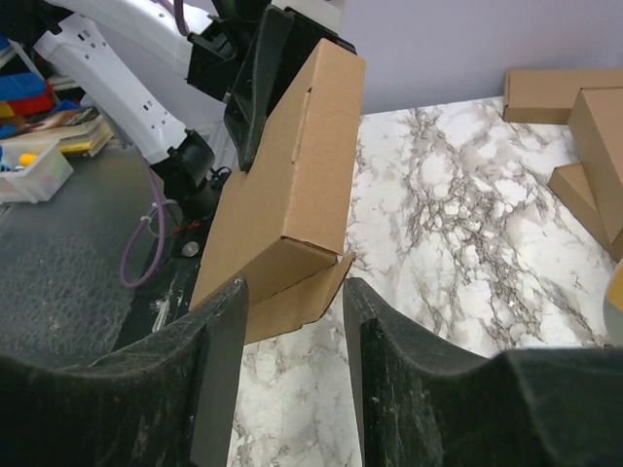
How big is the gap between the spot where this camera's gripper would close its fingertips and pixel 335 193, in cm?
5.6

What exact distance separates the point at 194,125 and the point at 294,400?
677 millimetres

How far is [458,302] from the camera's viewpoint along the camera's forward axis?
0.48 metres

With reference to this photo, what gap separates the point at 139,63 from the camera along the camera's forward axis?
30.60 inches

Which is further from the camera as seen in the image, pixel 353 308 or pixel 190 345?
pixel 353 308

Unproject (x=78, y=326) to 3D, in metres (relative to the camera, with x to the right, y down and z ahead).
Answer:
(-0.350, 0.136, 0.565)

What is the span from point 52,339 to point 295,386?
381mm

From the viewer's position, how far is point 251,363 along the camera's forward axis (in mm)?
480

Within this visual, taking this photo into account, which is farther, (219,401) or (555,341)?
(555,341)

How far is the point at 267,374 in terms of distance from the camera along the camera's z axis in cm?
46.7

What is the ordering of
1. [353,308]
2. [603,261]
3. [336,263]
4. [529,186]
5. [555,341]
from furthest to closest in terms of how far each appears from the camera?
[529,186] > [603,261] > [555,341] > [336,263] > [353,308]

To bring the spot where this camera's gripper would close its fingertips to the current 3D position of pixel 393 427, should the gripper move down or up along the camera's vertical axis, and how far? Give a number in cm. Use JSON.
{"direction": "down", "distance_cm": 1.9}

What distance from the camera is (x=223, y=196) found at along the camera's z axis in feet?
1.20

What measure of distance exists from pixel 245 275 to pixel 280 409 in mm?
282

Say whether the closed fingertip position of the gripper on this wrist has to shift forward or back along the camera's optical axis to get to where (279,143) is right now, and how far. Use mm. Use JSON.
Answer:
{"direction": "forward", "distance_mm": 76}

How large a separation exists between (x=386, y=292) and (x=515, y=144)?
0.37m

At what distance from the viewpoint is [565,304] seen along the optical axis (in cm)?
45.5

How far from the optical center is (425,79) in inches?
30.58

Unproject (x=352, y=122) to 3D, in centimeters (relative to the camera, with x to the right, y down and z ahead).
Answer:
(2.1, -6.1, 20.8)

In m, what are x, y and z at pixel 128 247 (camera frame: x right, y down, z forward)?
(-0.317, 0.021, 0.652)

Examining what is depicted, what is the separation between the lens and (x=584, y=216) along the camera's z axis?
0.51 m

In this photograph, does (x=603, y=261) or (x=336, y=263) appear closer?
(x=336, y=263)

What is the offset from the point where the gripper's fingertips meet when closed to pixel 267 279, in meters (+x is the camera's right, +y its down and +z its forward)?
(-0.019, 0.006, 0.064)

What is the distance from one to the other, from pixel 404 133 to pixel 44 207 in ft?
2.44

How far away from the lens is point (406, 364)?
0.07 meters

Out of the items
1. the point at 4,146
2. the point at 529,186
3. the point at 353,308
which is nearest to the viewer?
the point at 353,308

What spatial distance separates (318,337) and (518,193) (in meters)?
0.37
